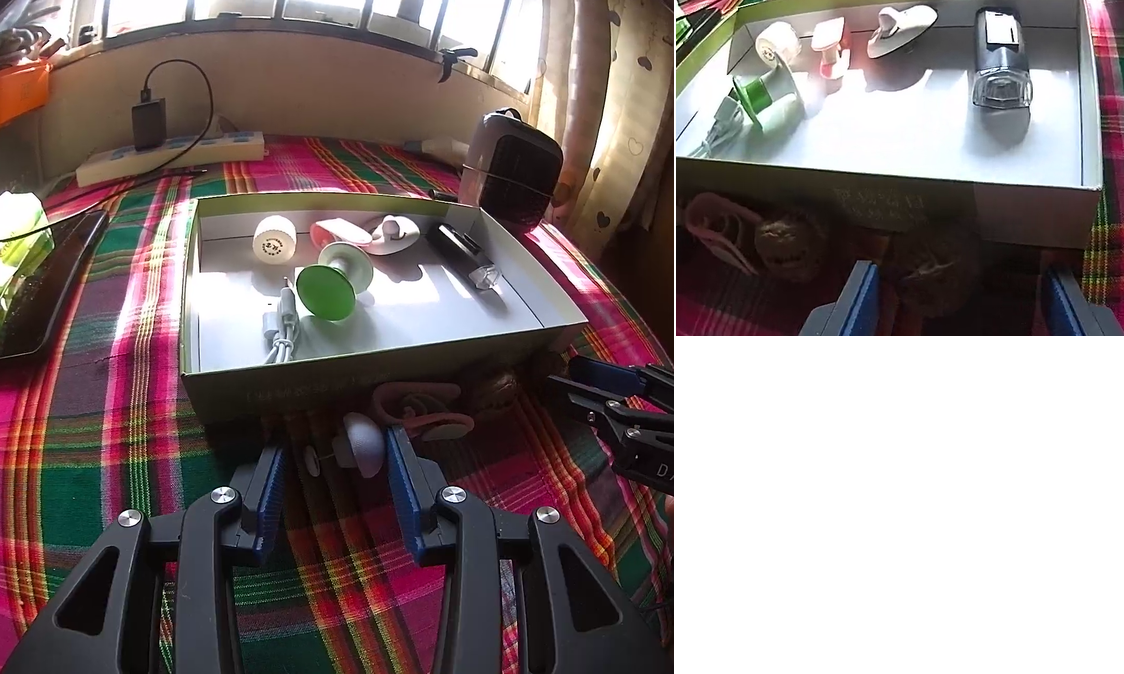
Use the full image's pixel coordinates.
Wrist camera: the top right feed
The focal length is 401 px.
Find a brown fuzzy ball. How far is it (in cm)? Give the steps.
Position in the image: (935, 274)
Edge pixels: (892, 285), (982, 255)
Apparent size = sqrt((982 - 892)**2 + (285 - 255)**2) = 95 px
Actual size ~ 3.0 cm
Depth = focal length * actual size / apparent size = 401 * 3.0 / 95 = 12.7 cm
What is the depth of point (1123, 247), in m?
0.134
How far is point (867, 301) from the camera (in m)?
0.102
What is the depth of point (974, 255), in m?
0.123
